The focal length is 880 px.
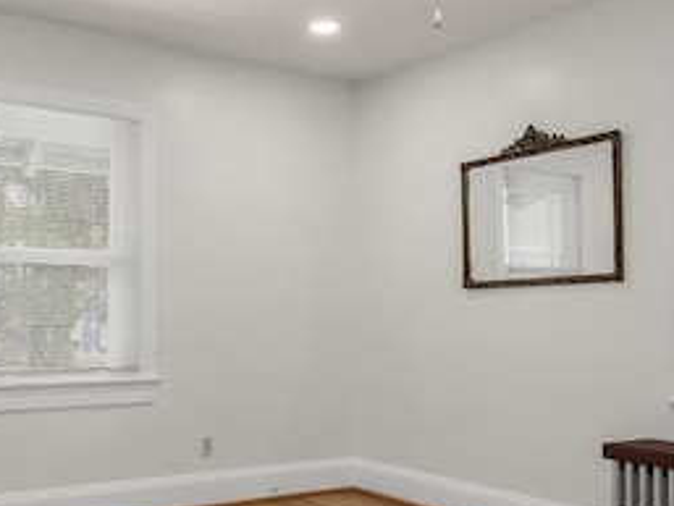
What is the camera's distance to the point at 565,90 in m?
4.56

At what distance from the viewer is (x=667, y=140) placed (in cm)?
409

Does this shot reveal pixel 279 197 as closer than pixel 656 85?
No

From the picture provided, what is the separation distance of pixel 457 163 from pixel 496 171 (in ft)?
1.09

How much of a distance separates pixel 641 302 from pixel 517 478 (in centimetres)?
118

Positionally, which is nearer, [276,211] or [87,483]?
[87,483]

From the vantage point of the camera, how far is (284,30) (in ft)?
16.1

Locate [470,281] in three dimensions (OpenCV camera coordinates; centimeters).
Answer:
(75, 17, 500)

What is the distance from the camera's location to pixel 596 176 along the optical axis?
438cm

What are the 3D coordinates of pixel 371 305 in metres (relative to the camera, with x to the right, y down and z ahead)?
(0.22, 0.35, 5.77)

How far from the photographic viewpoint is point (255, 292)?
214 inches

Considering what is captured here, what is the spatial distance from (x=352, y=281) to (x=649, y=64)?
2405 millimetres

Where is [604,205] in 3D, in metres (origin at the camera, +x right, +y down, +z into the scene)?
(1.30, -0.22, 4.34)

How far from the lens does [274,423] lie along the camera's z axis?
547cm

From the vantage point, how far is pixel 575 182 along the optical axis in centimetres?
448

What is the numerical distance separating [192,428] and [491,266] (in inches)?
77.5

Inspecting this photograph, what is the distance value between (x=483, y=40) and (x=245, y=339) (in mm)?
2228

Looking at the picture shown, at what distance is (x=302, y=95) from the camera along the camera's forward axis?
5.75m

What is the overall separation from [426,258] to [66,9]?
243 centimetres

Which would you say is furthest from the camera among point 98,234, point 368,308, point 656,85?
point 368,308

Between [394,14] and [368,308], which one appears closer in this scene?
[394,14]

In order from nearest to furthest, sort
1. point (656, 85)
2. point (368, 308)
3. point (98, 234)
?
1. point (656, 85)
2. point (98, 234)
3. point (368, 308)

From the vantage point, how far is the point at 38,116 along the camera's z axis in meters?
4.74
